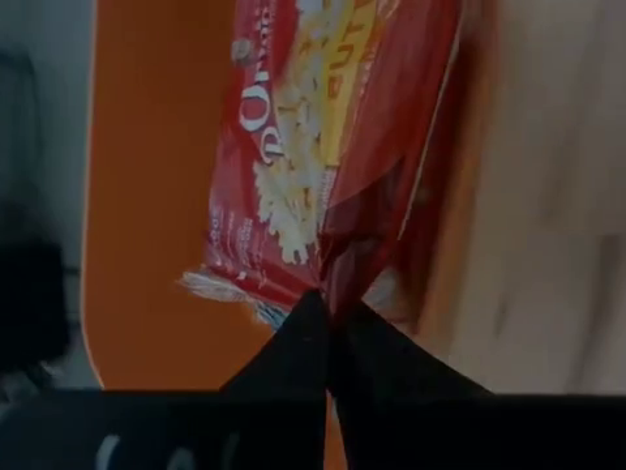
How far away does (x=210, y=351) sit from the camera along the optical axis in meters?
0.269

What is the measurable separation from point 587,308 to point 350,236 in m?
0.169

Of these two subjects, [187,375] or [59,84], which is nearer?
[187,375]

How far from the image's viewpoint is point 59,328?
82.62 inches

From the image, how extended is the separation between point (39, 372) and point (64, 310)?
0.609m

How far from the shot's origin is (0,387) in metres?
2.364

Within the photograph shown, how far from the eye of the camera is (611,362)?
20.6 centimetres

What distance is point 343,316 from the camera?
0.293ft

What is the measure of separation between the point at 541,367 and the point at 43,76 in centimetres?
247.1

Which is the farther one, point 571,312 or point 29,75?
point 29,75

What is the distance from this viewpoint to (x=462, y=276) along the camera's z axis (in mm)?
238

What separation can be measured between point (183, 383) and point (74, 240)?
209.5cm

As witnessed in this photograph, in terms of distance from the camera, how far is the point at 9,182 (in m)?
2.328

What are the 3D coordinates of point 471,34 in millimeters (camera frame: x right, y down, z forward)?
(78, -99, 211)

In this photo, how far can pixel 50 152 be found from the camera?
206.2 centimetres

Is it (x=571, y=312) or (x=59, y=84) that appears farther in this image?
(x=59, y=84)

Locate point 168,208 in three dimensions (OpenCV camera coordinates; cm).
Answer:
(-8.9, -1.6, 25.7)
